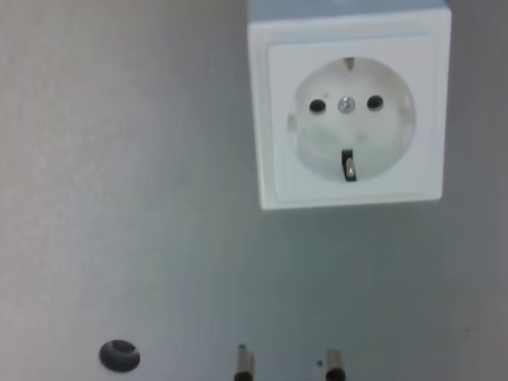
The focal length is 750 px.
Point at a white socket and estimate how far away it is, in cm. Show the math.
Location: (350, 63)
Opposite edges: (253, 101), (446, 90)
Apparent span = sqrt((446 - 253)**2 + (101 - 90)**2) = 193 px
Physical span ~ 5.9 cm
Depth = focal length * physical span / apparent span = 750 * 5.9 / 193 = 22.9 cm
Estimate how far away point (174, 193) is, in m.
0.299
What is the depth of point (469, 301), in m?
0.322
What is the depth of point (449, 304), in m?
0.323
